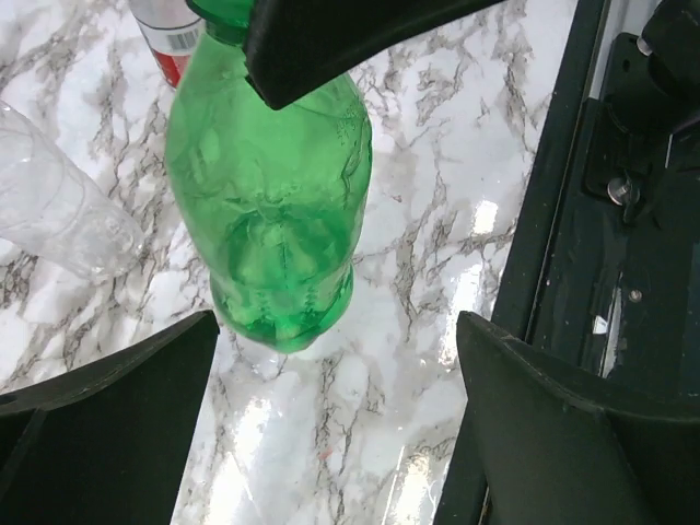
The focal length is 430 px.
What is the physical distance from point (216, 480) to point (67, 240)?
19.6cm

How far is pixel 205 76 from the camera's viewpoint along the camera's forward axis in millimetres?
103

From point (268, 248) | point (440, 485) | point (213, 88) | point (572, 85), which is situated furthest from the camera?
point (572, 85)

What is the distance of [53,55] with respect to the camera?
409mm

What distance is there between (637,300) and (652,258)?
1.75 inches

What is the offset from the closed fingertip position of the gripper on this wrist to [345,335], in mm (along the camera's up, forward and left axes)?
(-36, 199, 0)

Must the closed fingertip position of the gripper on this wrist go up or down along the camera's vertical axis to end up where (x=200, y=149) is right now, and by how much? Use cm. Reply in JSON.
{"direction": "up", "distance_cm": 4.9}

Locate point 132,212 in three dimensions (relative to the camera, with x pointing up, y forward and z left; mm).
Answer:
(48, 368, 190)

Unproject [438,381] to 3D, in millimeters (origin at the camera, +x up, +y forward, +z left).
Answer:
(-91, 342, -68)

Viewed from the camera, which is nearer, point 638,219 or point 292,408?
point 292,408

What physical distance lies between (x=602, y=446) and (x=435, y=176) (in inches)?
13.85

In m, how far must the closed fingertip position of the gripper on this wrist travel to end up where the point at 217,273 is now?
0.043

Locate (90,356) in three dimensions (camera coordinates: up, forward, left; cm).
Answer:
(-6.9, 33.1, 20.5)

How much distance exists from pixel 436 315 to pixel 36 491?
31.4cm

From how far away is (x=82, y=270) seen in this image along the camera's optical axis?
31.0cm

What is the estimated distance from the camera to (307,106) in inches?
4.31

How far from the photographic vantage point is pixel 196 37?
0.331 m

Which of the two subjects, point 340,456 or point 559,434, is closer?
point 559,434

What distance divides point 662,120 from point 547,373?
0.405m

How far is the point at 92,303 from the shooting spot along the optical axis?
1.125ft

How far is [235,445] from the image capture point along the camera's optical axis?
0.319 m

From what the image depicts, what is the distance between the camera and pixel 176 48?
13.10 inches

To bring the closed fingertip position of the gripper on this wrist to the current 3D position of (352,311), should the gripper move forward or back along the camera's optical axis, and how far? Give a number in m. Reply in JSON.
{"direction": "forward", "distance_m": 0.205}

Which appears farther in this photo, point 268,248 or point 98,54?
point 98,54

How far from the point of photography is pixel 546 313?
36.5cm

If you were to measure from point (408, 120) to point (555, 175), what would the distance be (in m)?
0.148

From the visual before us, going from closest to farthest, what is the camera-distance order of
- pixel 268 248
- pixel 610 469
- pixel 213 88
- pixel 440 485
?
pixel 610 469 < pixel 213 88 < pixel 268 248 < pixel 440 485
